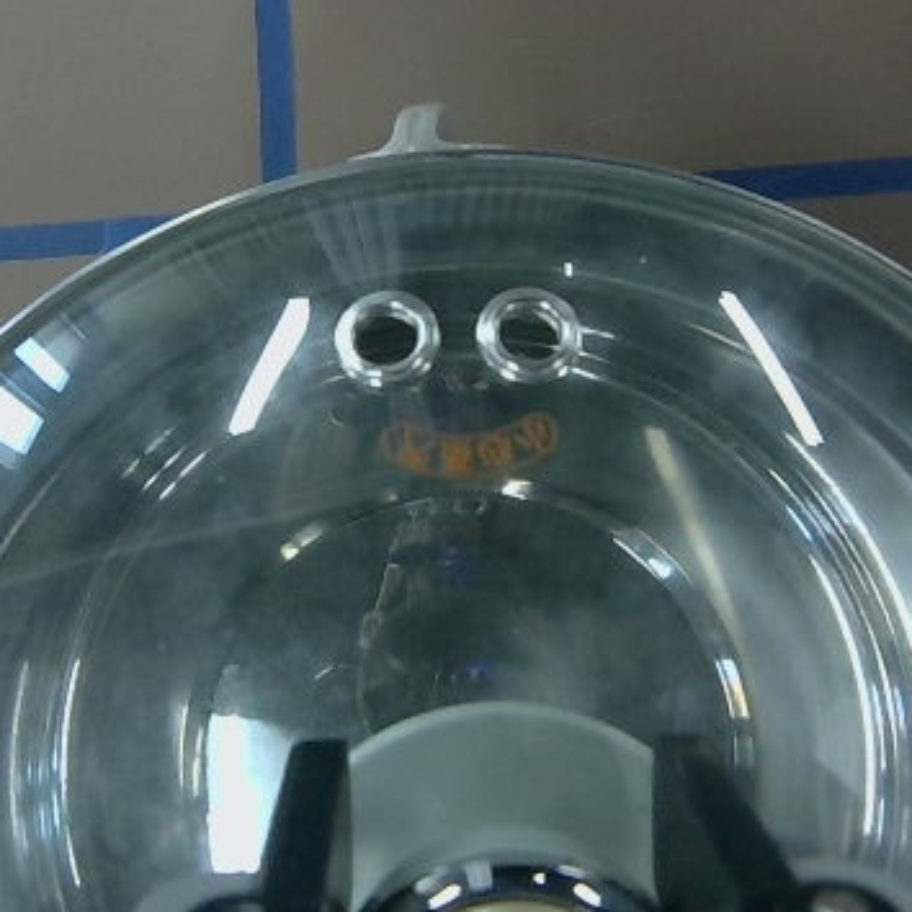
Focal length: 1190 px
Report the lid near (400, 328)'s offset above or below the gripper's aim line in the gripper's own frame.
Up 60 mm.

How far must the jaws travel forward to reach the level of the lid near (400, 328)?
About 72 mm.

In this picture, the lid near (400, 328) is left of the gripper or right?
Left.

